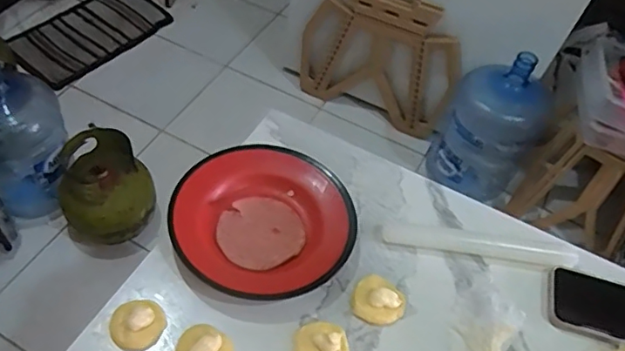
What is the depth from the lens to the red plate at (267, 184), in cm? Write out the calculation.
Opposite edges: (167, 222), (357, 222)
Actual size across the line of sight ≈ 22.3 cm
Apparent size = 357 − 167 = 190 px
Focal length ≈ 550 px
Distance from the camera = focal length × actual size ÷ apparent size = 550 × 22.3 ÷ 190 = 64.6 cm
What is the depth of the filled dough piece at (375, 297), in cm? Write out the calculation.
Opposite edges: (350, 300), (406, 300)
Actual size across the line of sight ≈ 6.0 cm
Apparent size = 406 − 350 = 56 px
Distance from the camera = focal length × actual size ÷ apparent size = 550 × 6.0 ÷ 56 = 58.9 cm
